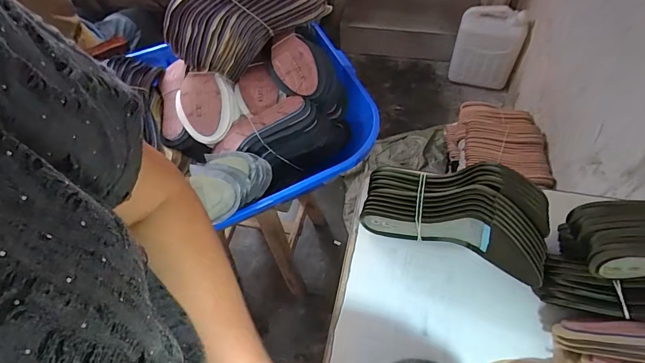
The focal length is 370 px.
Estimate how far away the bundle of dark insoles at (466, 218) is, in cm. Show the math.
Edge pixels: (370, 176), (547, 236)
True size ≈ 27.2 cm
Size in pixels = √((547 - 370)² + (236 - 176)²) = 187 px
Distance = focal length × true size / size in pixels = 370 × 27.2 / 187 = 53.8 cm
